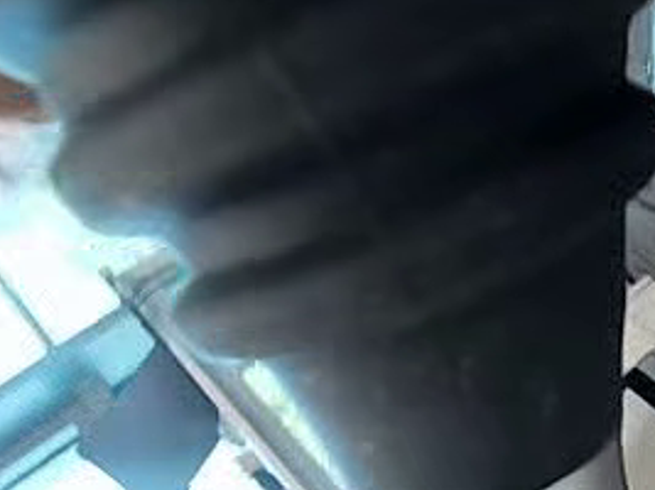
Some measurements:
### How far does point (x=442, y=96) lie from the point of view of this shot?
52mm

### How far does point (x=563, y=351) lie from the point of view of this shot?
57mm

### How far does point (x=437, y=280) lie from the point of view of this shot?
55mm

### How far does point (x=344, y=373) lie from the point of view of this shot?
60mm

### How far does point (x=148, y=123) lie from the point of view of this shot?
60mm

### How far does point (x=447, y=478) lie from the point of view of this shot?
63mm

